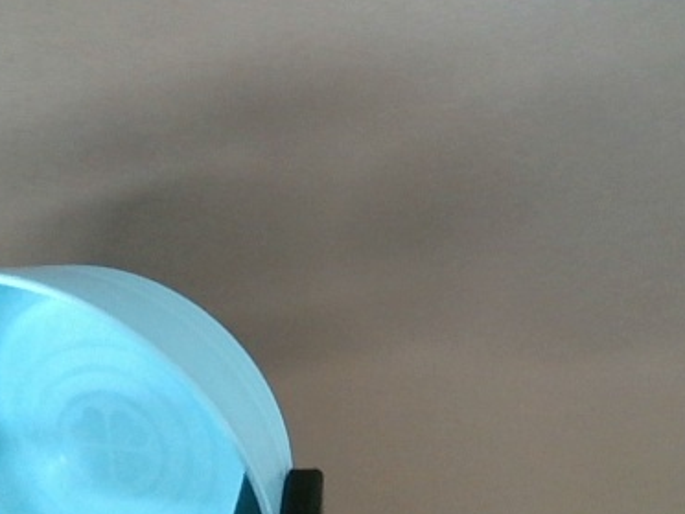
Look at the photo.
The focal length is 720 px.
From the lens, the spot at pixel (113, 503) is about 19.8 cm away.
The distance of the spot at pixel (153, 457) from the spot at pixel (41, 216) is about 16.3 cm.
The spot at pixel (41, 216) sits 31.4 cm from the camera.
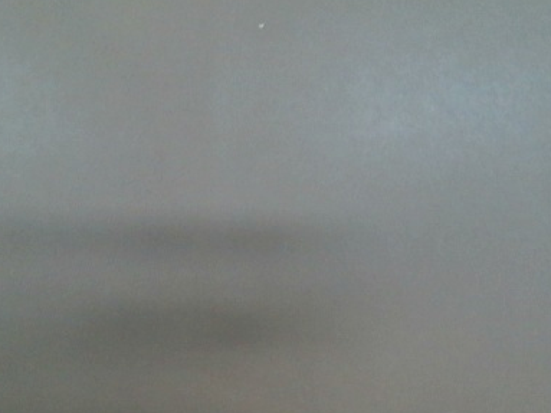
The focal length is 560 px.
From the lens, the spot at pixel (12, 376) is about 57.9 cm away.
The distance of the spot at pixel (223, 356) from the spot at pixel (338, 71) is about 29.4 cm.
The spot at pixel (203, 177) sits 53.5 cm from the camera.
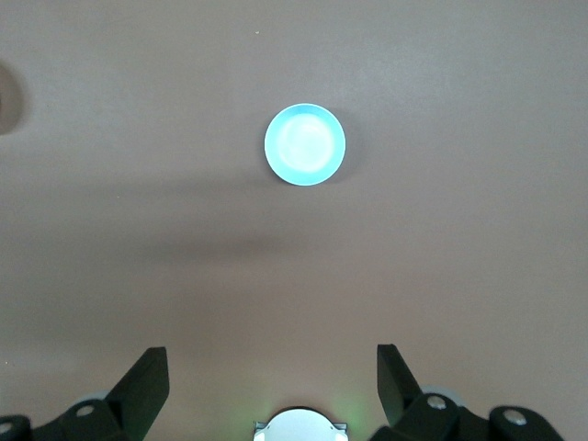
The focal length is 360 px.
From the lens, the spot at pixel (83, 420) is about 10.0 cm away.
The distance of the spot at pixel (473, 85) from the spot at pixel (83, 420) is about 59.3 cm.
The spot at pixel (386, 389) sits 13.4 cm from the camera.
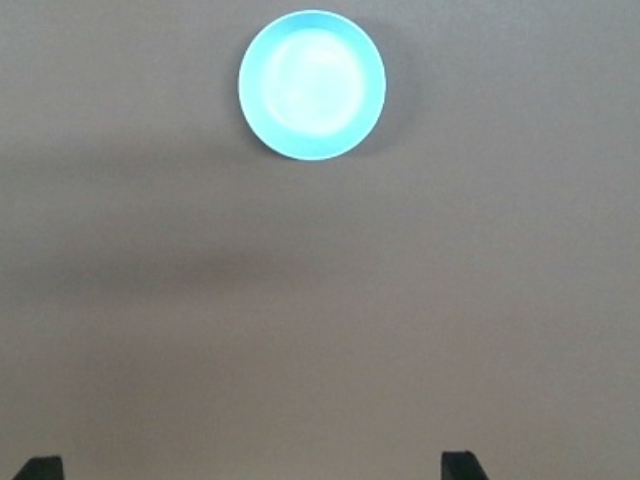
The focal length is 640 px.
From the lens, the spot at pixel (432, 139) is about 56.4 cm away.
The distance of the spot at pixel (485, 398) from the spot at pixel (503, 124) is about 26.8 cm.
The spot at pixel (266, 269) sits 60.3 cm from the camera.
